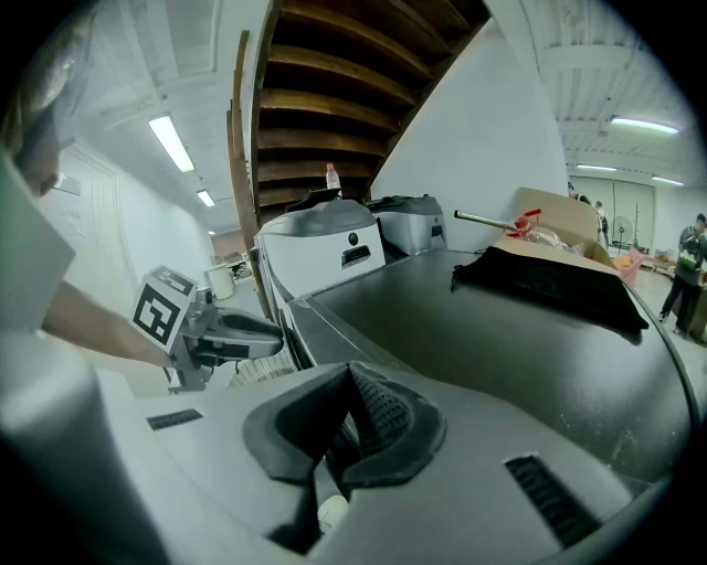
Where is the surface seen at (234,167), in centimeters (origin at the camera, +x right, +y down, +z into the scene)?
(-102.0, -98.2, 109.4)

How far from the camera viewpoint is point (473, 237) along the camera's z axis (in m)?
1.113

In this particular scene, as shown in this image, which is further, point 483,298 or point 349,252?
point 349,252

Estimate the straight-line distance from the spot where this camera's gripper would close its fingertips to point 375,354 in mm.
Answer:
64

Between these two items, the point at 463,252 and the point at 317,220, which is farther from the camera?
the point at 317,220

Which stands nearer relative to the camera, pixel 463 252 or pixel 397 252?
pixel 463 252

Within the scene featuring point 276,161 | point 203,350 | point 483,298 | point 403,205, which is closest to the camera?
point 203,350

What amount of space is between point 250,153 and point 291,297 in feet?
3.333

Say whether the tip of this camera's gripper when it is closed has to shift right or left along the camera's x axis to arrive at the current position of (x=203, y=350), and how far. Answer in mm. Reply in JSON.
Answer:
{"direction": "left", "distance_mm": 171}

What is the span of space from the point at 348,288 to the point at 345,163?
1566mm

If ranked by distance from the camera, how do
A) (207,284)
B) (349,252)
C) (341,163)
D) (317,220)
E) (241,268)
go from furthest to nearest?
(241,268) > (207,284) > (341,163) > (349,252) > (317,220)

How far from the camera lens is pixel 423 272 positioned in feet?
1.205

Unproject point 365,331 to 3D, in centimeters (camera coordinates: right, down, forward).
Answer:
(1.5, 6.3, 20.1)

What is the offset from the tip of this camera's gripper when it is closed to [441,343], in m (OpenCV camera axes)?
(0.100, 0.013, 0.051)

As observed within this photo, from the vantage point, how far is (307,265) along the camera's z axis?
0.586m

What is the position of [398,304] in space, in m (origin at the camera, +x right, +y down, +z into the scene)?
(0.070, 0.036, 0.254)

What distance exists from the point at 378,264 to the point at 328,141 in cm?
109.0

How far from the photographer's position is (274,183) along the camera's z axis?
121.4 cm

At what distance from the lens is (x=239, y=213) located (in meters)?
1.228

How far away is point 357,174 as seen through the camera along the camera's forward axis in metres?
1.515

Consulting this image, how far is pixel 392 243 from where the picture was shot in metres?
1.111

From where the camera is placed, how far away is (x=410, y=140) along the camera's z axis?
1153mm

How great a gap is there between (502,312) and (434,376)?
14.3 cm

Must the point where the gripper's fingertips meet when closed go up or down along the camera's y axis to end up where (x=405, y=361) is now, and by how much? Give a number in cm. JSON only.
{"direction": "down", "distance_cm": 2.3}

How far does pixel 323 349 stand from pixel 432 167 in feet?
5.063

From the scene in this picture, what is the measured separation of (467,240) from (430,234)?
1.446 ft

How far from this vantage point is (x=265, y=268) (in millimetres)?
765
